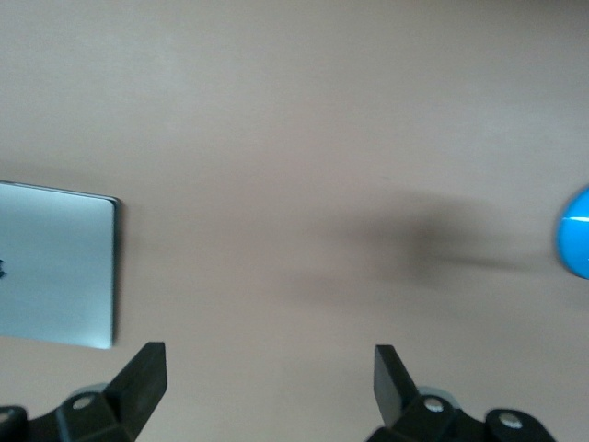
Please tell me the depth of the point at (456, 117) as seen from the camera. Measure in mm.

435

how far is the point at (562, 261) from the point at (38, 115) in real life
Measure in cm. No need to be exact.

70

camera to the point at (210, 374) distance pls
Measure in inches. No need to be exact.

20

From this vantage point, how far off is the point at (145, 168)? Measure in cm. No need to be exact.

44

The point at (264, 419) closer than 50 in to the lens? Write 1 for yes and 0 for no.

1

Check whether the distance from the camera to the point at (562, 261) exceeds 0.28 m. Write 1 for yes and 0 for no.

1

